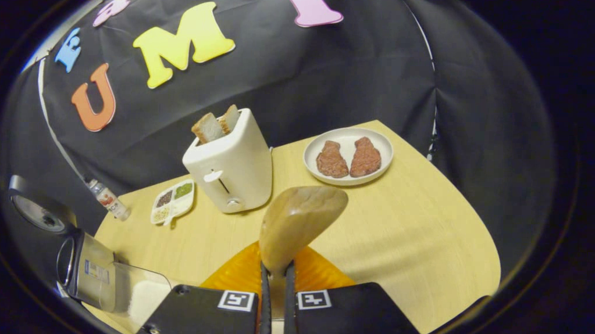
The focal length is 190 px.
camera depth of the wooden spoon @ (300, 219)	3 in
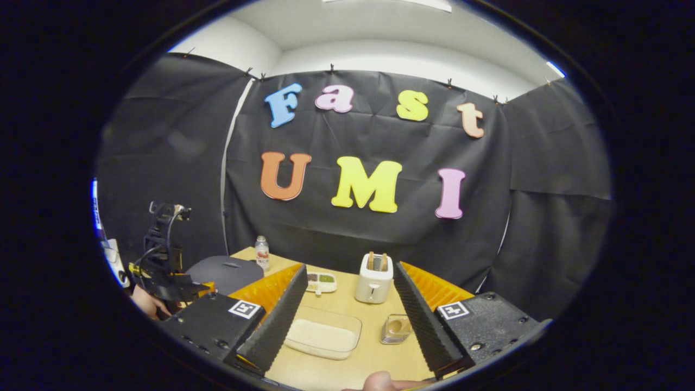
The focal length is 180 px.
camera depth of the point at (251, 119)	38 in
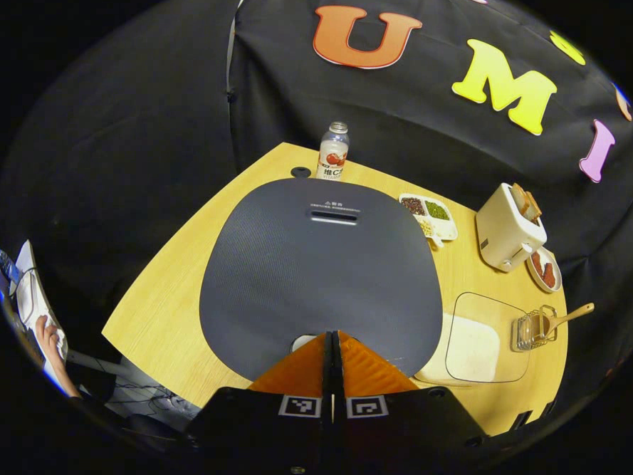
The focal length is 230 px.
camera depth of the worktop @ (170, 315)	12 in
